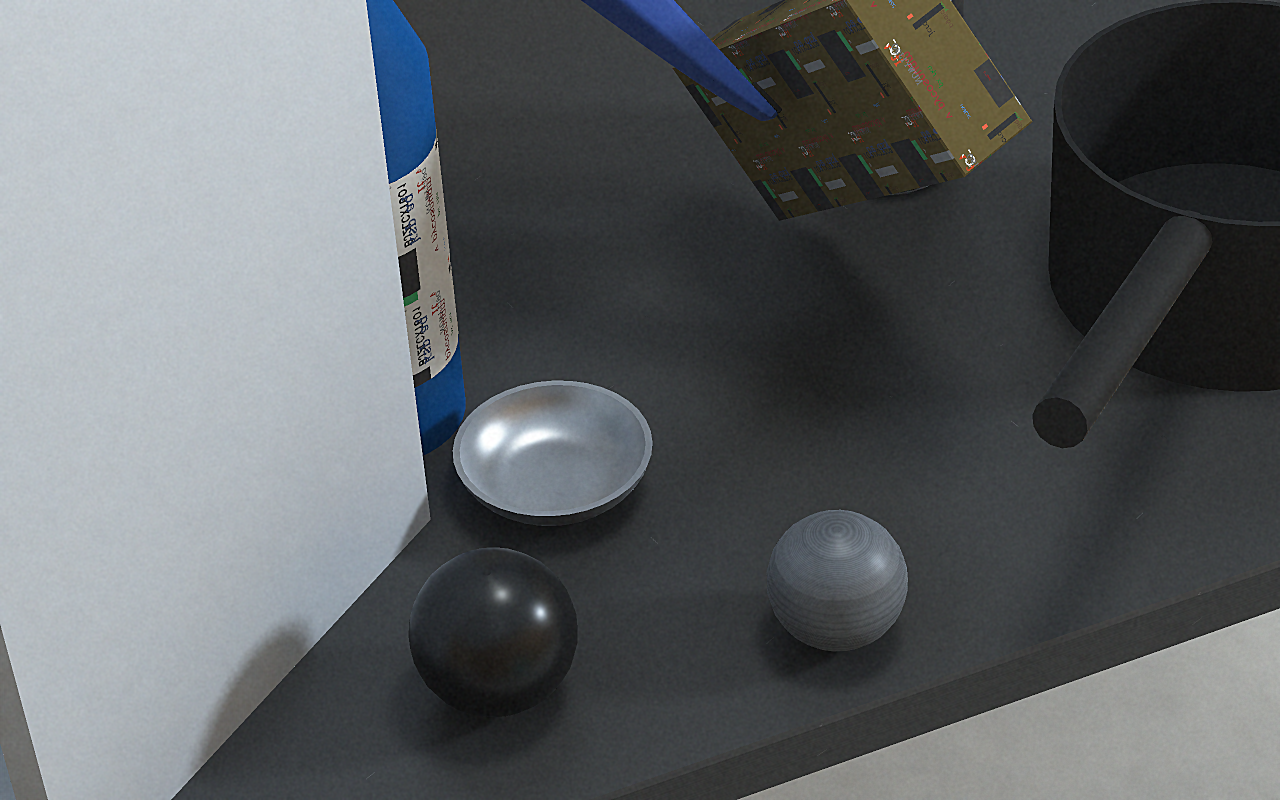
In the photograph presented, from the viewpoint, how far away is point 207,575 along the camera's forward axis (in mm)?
1091

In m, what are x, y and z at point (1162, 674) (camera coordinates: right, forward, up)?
(0.395, 2.175, -0.208)

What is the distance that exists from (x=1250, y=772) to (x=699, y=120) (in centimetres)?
88.1

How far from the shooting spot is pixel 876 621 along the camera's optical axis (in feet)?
3.728

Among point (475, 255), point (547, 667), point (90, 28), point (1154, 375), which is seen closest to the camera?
point (90, 28)

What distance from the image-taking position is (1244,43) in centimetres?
134.5

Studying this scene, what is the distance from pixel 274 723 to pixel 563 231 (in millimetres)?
329

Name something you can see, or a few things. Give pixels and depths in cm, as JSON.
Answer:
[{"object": "ball", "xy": [493, 632], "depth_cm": 110.2}, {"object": "box", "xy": [860, 100], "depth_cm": 117.2}]

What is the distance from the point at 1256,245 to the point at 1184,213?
0.033 meters

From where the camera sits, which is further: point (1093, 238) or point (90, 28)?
point (1093, 238)

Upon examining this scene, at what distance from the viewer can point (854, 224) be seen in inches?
54.04

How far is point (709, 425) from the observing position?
1270mm

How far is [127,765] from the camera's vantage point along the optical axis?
42.73 inches

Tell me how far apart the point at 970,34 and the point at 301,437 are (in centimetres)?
30.9

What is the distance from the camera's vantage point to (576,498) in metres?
1.233

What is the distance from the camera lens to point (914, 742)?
2134mm

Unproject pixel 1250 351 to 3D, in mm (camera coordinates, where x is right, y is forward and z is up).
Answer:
(267, 1256, 21)

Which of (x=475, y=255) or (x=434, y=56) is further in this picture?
(x=434, y=56)
